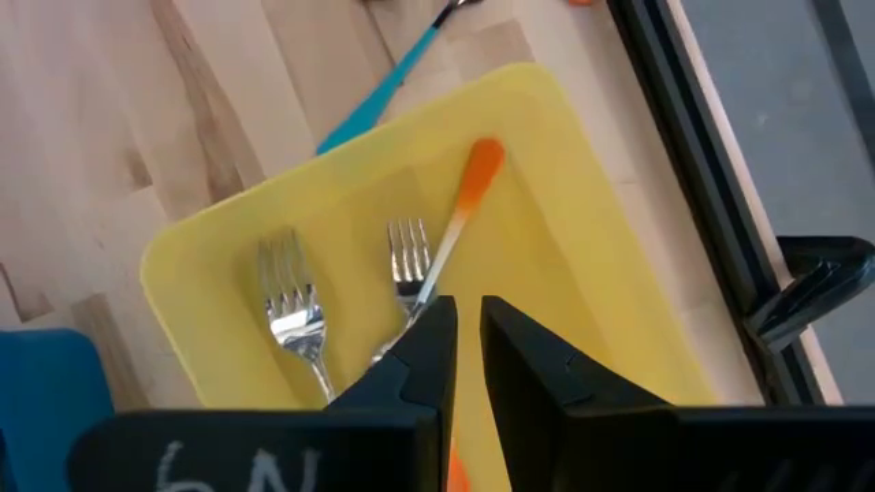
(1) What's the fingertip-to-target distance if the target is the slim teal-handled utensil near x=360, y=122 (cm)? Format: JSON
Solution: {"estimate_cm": 16.7}
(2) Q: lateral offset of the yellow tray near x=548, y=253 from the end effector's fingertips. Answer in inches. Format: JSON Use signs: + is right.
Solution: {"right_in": 2.1}
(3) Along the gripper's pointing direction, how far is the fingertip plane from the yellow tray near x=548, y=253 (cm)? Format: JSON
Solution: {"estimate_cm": 13.6}
